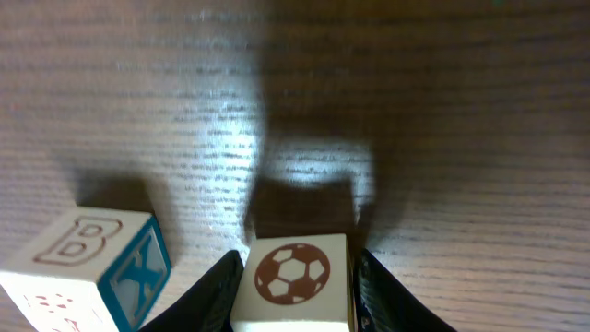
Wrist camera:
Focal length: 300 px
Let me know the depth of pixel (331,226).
Around 94 mm
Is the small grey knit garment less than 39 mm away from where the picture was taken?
Not in this picture
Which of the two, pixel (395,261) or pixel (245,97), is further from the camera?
Pixel (395,261)
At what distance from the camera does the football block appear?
Around 83 mm
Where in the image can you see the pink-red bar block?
Not in frame
